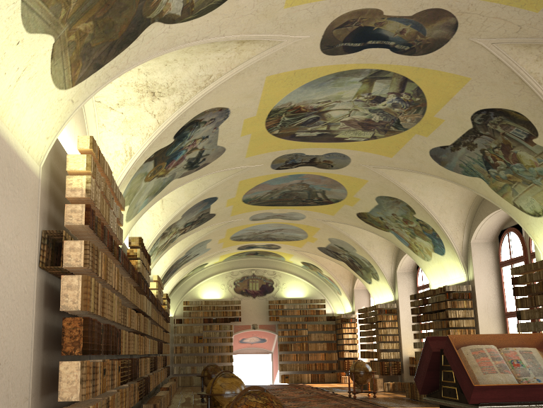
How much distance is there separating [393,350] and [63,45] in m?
24.9

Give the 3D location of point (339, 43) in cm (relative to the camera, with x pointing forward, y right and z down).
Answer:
(1194, 126, -301)

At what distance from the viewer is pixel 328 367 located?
36476 millimetres

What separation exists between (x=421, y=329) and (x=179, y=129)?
546 inches

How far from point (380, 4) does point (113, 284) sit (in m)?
6.55

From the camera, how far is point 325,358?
3657 cm

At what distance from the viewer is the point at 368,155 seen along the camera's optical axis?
727 inches

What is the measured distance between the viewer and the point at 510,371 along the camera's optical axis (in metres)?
6.96

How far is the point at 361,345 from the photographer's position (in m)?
31.3

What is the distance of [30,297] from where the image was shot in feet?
24.0

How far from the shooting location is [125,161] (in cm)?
1238

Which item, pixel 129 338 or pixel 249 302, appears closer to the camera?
pixel 129 338

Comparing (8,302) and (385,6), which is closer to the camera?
(8,302)

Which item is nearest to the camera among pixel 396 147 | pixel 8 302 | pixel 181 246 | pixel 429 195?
pixel 8 302

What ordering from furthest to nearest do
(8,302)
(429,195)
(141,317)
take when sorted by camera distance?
1. (429,195)
2. (141,317)
3. (8,302)

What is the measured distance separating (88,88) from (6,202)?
8.10 feet

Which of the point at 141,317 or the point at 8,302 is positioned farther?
the point at 141,317

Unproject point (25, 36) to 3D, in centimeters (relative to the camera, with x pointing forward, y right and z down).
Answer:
(612, -243, -165)

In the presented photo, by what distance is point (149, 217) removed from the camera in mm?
19728

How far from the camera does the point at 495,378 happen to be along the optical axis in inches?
269

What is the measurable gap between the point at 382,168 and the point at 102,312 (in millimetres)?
11853

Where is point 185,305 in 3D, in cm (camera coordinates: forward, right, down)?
(3713, -514, 607)

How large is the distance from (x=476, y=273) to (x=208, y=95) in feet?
41.6
